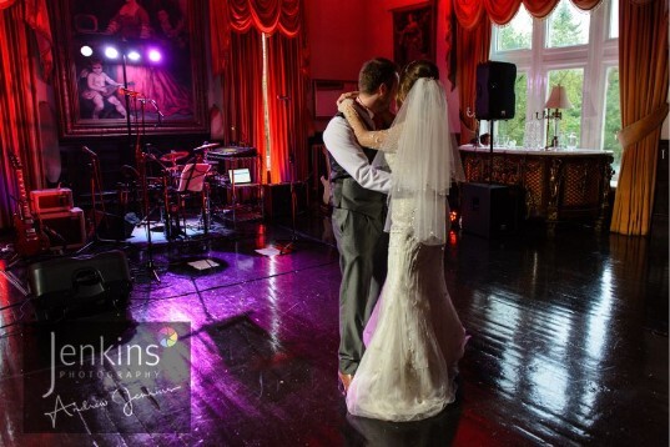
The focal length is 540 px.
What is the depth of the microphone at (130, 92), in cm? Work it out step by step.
Edges: (118, 91), (143, 95)
Actual size across the view ≈ 22.0 cm
Apparent size = √((143 - 118)² + (95 - 91)²) = 25 px
Distance from the camera = focal length × actual size / apparent size = 540 × 22.0 / 25 = 475.2 cm
